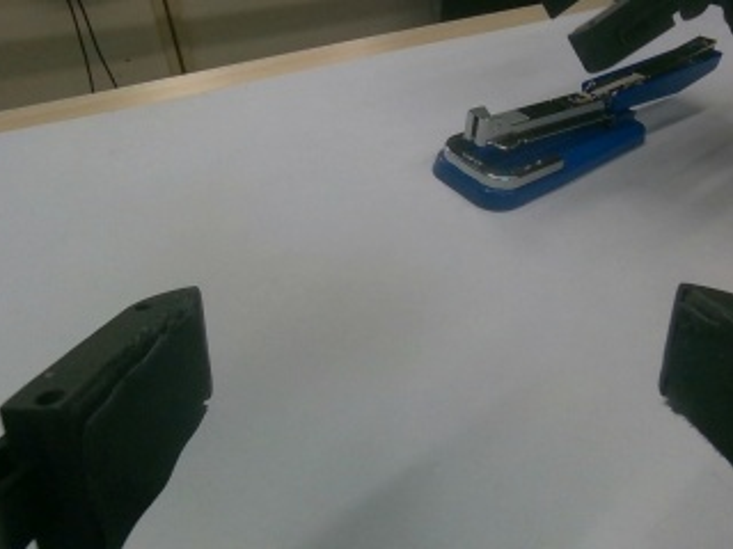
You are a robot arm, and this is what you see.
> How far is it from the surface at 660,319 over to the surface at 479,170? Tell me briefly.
Around 4.2 in.
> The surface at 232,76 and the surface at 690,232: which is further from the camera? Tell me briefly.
It would be the surface at 232,76.
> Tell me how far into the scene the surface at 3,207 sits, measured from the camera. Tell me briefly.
Maybe 10.1 in.
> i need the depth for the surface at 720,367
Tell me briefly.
I'd say 3.0 in.
